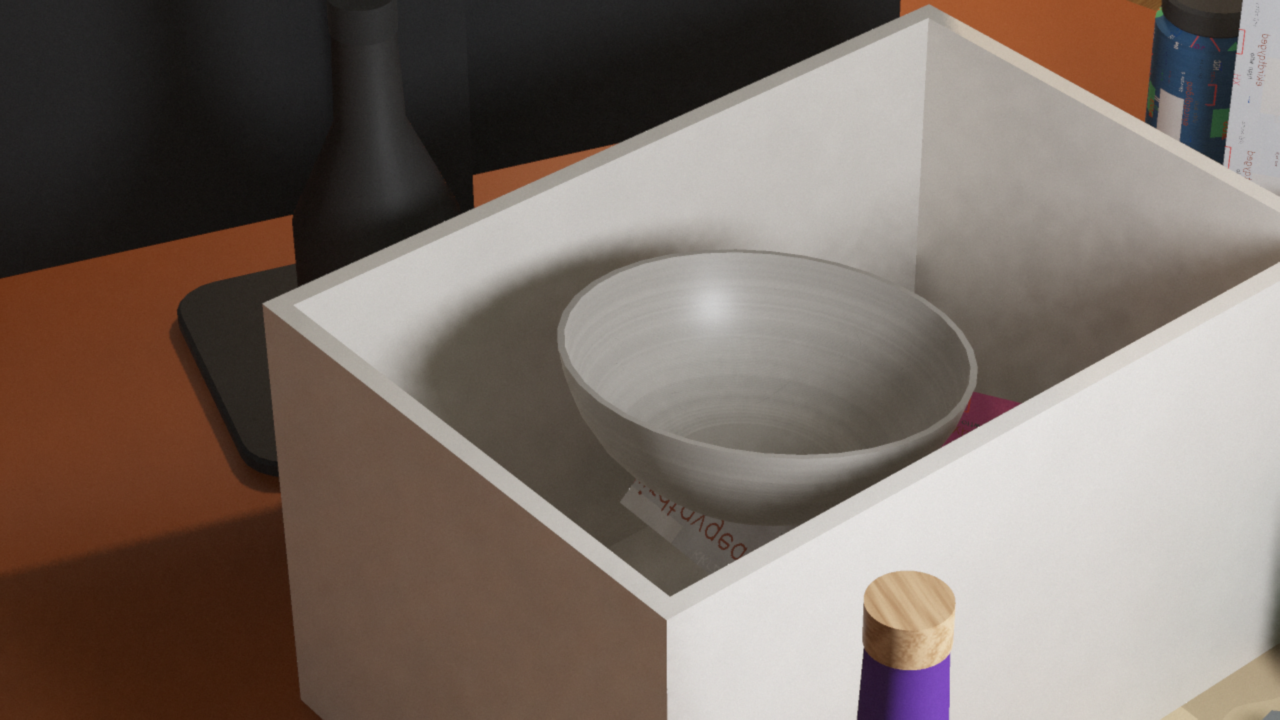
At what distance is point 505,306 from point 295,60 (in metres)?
0.21

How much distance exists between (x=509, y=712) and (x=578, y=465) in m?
0.22

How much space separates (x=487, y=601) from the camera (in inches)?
49.34

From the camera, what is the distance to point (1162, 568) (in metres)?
1.36

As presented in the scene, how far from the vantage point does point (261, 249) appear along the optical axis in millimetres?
1734

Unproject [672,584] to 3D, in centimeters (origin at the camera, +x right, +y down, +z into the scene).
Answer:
(1.5, 10.6, 149.7)

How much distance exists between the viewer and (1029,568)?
1.29 metres

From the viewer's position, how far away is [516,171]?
5.891ft

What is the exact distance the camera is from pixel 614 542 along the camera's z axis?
152.1 cm

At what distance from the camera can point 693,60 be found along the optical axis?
5.315 ft

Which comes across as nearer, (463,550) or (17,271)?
(463,550)

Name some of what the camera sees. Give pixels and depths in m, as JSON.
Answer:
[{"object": "bowl", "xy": [762, 379], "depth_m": 1.380}]

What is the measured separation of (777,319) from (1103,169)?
6.80 inches

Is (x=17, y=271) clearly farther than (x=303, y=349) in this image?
Yes

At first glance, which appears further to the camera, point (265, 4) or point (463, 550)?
point (265, 4)

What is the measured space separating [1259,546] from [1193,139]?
13.05 inches

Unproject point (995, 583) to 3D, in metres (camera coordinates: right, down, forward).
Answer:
(0.144, 0.090, 1.280)

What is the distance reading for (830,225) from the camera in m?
1.52
